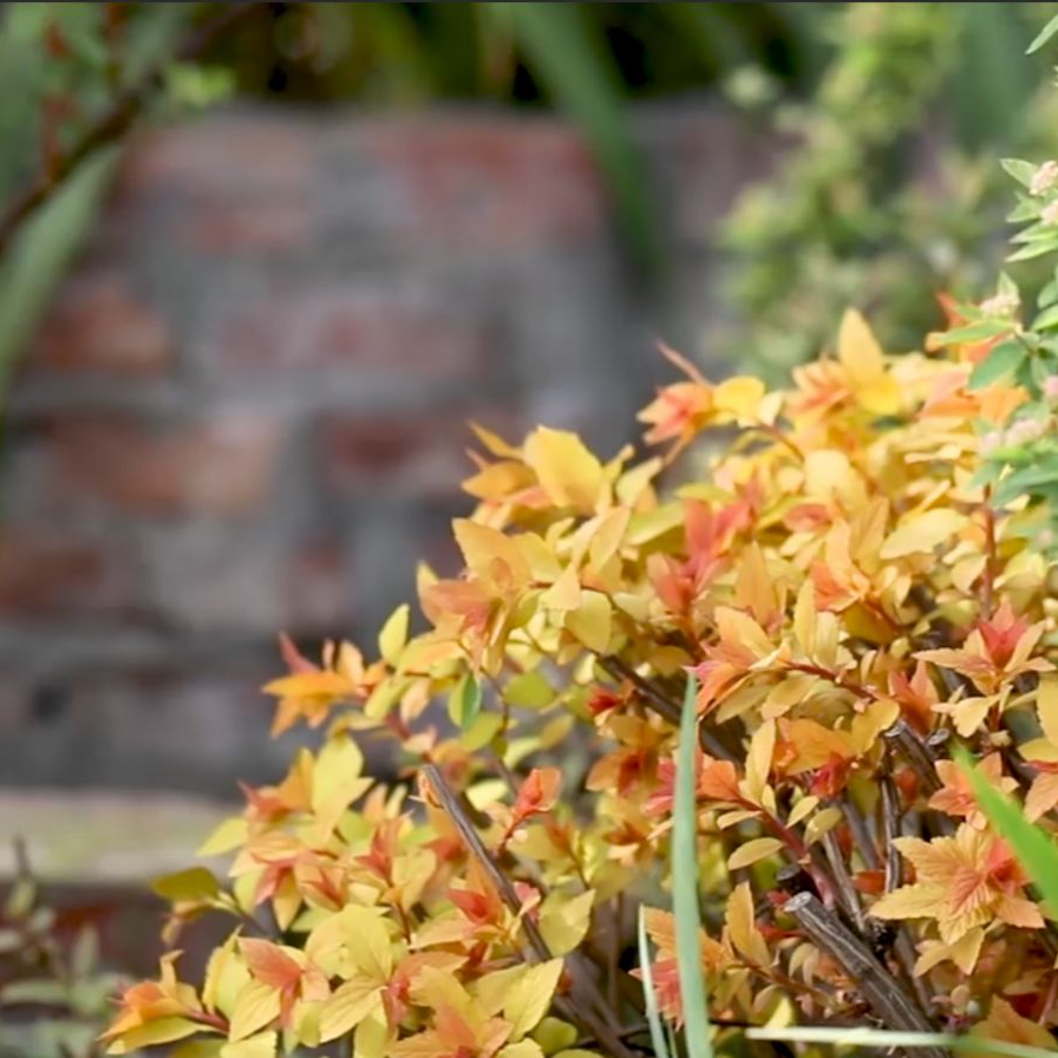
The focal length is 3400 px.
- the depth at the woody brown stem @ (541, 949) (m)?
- It's roughly 1.30 metres from the lens.
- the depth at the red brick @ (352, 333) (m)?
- It's roughly 2.55 metres from the lens.
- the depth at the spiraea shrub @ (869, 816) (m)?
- It's roughly 1.34 metres from the lens.
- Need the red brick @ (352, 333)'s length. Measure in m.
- It's about 0.20 metres long.
